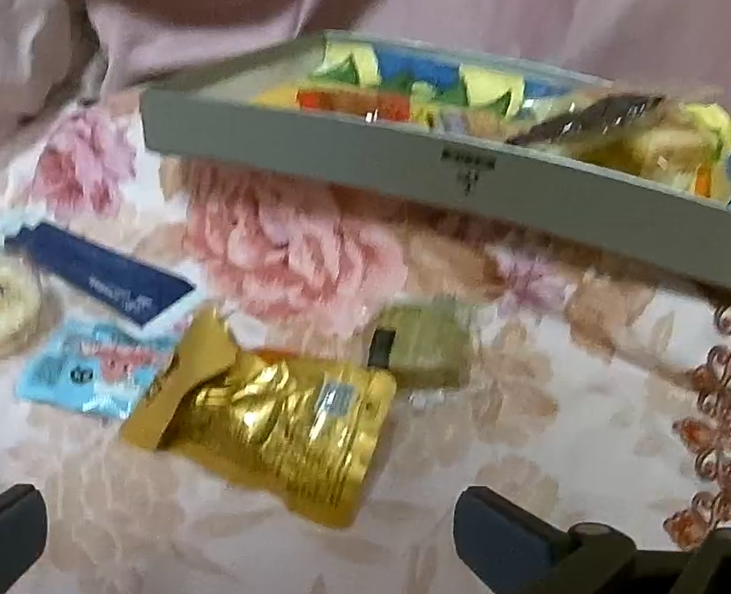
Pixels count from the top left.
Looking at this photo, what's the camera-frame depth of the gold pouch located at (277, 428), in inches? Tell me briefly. 8.9 inches.
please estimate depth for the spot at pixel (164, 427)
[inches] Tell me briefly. 9.4 inches, roughly.
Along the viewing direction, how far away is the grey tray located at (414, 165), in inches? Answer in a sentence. That's 11.0 inches.
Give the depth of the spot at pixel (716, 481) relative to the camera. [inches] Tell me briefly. Somewhere near 9.4 inches.
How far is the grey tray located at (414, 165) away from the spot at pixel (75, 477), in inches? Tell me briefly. Just about 7.7 inches.
